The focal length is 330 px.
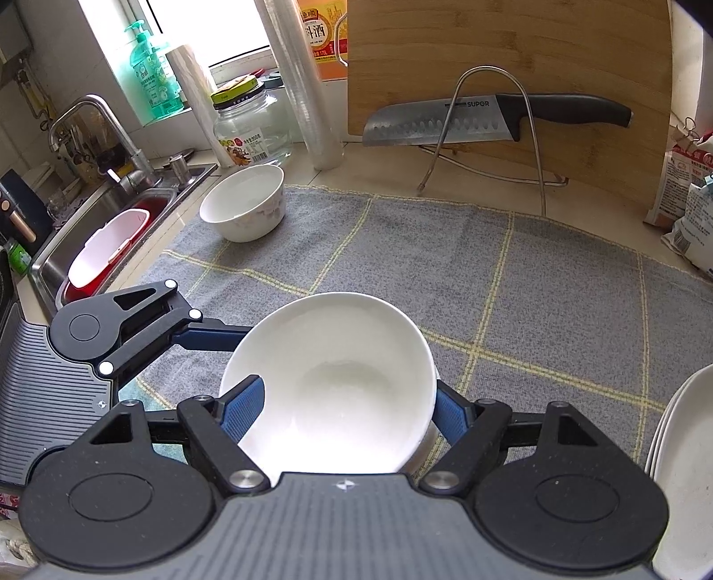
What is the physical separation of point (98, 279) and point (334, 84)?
0.487 metres

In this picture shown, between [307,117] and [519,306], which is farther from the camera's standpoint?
[307,117]

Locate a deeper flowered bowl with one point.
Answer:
(243, 207)

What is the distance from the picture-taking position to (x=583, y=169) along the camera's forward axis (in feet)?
0.760

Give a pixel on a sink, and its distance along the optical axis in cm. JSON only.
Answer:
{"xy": [68, 236], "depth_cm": 74.5}

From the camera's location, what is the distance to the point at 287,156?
1.571 feet

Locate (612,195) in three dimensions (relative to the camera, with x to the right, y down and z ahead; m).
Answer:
(0.322, -0.134, 0.287)

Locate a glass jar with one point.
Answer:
(252, 122)

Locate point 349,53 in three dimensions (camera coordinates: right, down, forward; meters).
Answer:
(0.005, -0.296, 0.307)

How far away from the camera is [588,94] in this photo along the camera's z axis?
18.0 cm

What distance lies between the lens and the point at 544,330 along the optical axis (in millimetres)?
225

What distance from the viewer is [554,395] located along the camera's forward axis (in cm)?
19.4

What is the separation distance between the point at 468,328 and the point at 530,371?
0.060m

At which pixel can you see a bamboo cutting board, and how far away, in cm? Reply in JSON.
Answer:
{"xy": [508, 80], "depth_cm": 22.6}

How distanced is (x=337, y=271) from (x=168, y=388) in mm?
199

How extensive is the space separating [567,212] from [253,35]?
66.6 centimetres

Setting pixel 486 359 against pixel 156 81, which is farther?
pixel 156 81

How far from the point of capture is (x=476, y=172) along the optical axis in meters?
0.320

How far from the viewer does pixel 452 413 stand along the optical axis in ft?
0.351

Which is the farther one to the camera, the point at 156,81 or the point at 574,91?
the point at 156,81

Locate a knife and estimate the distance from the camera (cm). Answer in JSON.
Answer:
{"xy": [490, 118], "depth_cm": 25.7}

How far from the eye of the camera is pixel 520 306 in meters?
0.243
